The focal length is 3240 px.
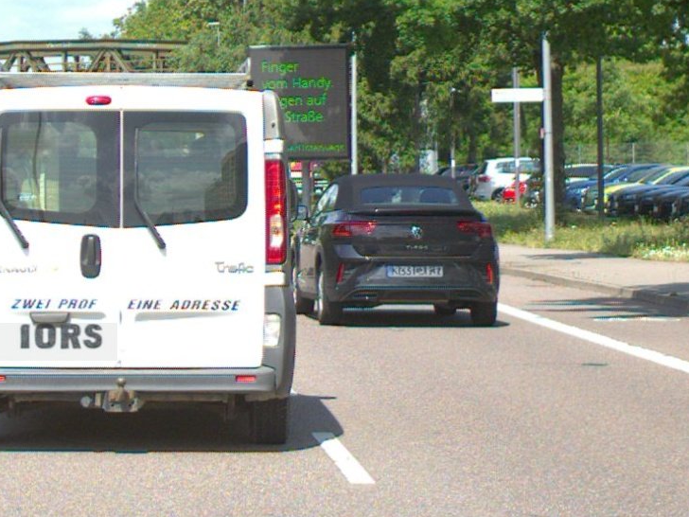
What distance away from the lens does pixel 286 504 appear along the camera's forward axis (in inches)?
580

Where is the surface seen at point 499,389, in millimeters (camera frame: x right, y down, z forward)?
(1061, 896, 22381)

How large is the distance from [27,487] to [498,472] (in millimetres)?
2497

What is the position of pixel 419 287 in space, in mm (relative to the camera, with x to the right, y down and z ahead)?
(714, 273, 31143)

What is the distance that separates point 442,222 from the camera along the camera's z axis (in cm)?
3134

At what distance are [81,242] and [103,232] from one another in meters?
0.12

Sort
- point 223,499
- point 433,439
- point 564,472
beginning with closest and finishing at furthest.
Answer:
1. point 223,499
2. point 564,472
3. point 433,439

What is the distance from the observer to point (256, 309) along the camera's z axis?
16.6 metres

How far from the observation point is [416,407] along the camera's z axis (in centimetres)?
2047

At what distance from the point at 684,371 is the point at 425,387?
3.10m

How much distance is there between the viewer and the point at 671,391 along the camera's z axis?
22532mm

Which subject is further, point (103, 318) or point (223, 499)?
point (103, 318)

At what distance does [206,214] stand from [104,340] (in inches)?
96.9

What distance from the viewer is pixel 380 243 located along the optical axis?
31.2m

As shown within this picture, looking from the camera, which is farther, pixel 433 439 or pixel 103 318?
pixel 433 439

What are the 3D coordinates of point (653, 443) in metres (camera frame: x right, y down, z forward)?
(1.72, 1.03, 18.28)

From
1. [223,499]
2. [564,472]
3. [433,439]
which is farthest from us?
[433,439]

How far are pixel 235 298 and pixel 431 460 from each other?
1351mm

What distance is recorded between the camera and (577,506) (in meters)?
14.9

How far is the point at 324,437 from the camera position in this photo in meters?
18.1

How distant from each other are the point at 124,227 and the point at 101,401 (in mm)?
887

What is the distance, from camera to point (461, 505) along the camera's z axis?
1486 cm
